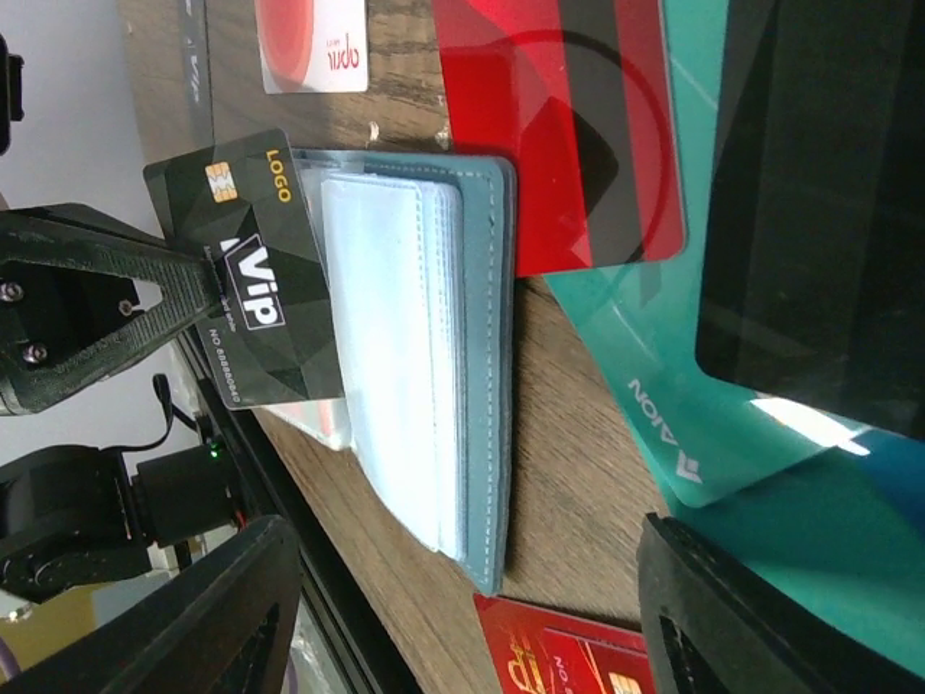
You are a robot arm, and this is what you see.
**Question:** What sideways direction in this view does the black VIP card at (229, 203) need to be moved for it to be in line with the gripper?
**Answer:** right

**Question:** Does the white card at (312, 39) need to move down or up in the image so that it reaches the wallet at (412, 227)?
**Answer:** down

**Question:** Keeping the wallet at (412, 227) where it is, which way must the black VIP card at (229, 203) be moved to reach it, right or left?
**Answer:** right

